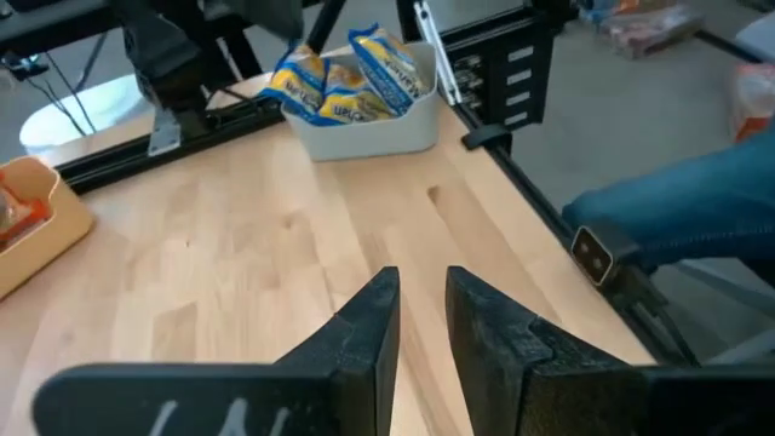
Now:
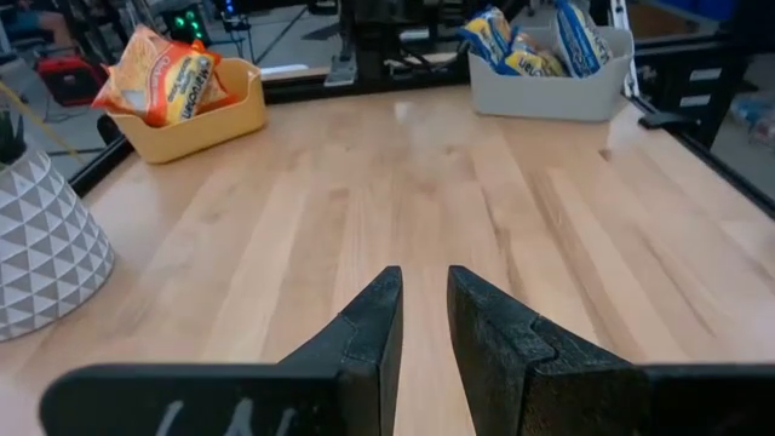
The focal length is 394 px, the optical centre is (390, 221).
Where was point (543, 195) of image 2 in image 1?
[379, 266]
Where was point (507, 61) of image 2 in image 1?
[322, 113]
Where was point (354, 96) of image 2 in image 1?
[185, 157]
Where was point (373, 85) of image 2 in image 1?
[202, 142]
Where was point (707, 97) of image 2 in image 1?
[528, 73]
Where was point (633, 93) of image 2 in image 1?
[456, 100]
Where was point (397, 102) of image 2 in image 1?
[232, 154]
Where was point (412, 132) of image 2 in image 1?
[251, 202]
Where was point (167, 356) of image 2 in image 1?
out of view
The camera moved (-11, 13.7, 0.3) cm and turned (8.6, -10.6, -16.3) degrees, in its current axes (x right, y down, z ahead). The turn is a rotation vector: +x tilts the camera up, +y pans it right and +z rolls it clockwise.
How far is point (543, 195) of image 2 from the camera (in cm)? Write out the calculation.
Match in image 1: (379, 266)
Lens distortion: small
Corrected for the turn = (379, 266) rotated by (-8.6, 10.6, 16.3) degrees = (431, 333)
Disparity in y = 333 - 195 = 138 px
Pixels from centre = 333 - 221 = 112 px
Depth = (focal length * move down - pixels from centre * move ahead) / disparity = (394 * 13.7 - 112 * 0.3) / 138 = (5397.8 - 33.6) / 138 = 5364.2 / 138 = 38.9 cm
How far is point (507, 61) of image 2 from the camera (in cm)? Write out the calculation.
Match in image 1: (322, 113)
Lens distortion: small
Corrected for the turn = (322, 113) rotated by (-8.6, 10.6, 16.3) degrees = (419, 171)
Disparity in y = 171 - 61 = 110 px
Pixels from centre = 171 - 221 = -50 px
Depth = (focal length * move down - pixels from centre * move ahead) / disparity = (394 * 13.7 - (-50) * 0.3) / 110 = (5397.8 - (-15)) / 110 = 5412.8 / 110 = 49.2 cm
